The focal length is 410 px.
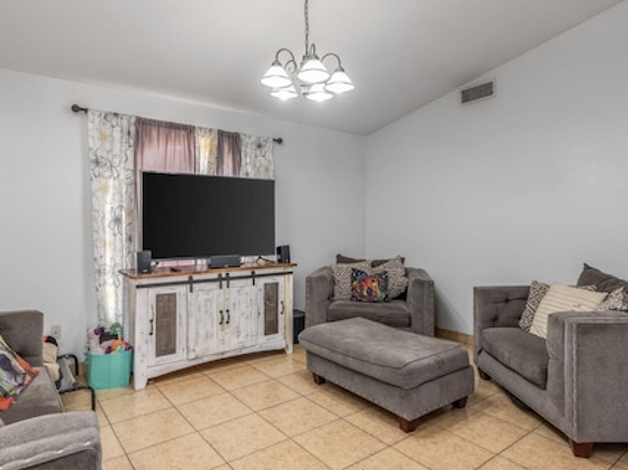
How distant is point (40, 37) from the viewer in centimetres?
264

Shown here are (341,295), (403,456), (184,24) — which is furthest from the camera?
(341,295)

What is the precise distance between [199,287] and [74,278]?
39.4 inches

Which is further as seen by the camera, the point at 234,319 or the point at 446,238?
the point at 446,238

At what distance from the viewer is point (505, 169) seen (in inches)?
148

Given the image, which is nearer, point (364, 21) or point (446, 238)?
point (364, 21)

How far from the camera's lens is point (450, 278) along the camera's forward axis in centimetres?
424

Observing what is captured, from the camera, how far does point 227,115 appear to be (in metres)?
4.05

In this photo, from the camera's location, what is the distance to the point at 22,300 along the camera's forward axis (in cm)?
306

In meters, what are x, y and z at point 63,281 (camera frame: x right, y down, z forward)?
(-2.00, 0.37, 3.21)

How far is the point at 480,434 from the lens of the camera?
238 centimetres

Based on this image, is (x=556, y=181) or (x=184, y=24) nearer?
(x=184, y=24)

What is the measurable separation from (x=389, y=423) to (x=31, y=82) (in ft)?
11.6

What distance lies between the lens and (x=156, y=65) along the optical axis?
3109mm

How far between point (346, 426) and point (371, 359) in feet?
1.40

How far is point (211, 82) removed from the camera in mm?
3457

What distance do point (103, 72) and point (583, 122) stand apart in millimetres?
3793

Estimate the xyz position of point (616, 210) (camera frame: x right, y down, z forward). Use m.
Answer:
(2.24, -0.18, 3.03)

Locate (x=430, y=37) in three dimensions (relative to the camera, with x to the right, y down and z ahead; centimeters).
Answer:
(90, -155, 316)

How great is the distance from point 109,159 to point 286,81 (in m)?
1.88

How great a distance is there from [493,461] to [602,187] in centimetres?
223

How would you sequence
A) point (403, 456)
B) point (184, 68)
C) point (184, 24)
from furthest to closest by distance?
point (184, 68) → point (184, 24) → point (403, 456)

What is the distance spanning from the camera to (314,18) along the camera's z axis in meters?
2.78
